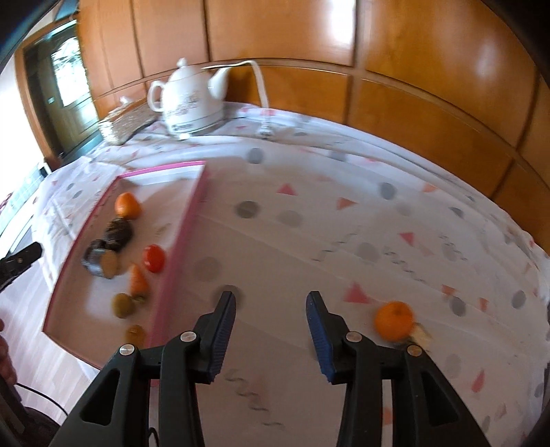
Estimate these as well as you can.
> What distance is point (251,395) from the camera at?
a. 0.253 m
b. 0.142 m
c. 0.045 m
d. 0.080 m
b
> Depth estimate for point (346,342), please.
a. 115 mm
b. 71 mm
b
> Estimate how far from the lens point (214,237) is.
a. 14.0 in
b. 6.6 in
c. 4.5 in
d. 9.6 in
d
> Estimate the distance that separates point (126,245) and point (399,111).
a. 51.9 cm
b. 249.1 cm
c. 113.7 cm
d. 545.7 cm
a
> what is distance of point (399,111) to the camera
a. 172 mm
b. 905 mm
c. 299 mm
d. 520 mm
c
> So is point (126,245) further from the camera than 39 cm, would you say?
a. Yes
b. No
b
